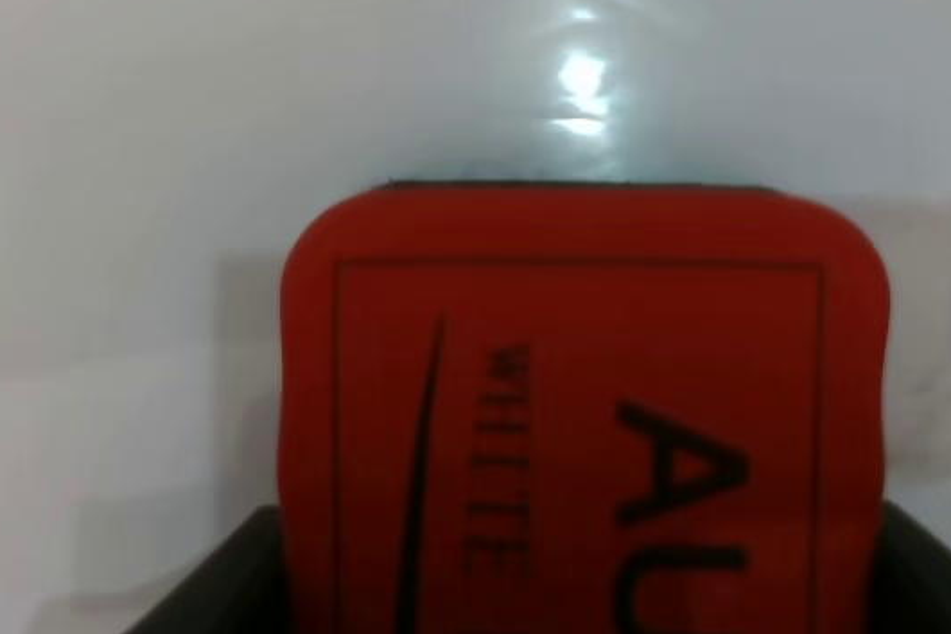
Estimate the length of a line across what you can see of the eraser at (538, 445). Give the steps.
Physical size: about 5.0 cm
Opposite edges: (280, 445), (881, 445)
Size in pixels = 881 - 280 = 601 px
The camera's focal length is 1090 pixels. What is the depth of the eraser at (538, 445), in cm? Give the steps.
Distance from the camera = focal length * physical size / size in pixels = 1090 * 5.0 / 601 = 9.1 cm
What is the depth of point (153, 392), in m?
0.119
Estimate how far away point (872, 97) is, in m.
0.116
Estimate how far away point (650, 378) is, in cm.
8.9
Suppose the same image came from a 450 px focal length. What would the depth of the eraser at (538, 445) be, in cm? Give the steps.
Distance from the camera = focal length * physical size / size in pixels = 450 * 5.0 / 601 = 3.7 cm
